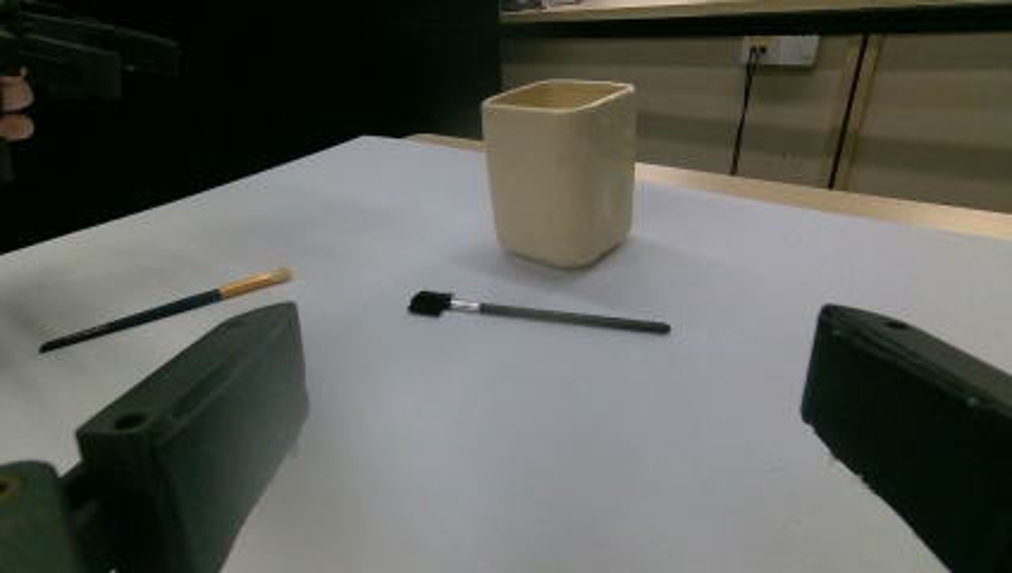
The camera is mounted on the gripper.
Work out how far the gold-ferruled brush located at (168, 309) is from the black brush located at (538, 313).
around 26.0 cm
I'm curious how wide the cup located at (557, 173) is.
around 9.8 cm
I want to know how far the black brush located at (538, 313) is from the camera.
around 31.4 cm
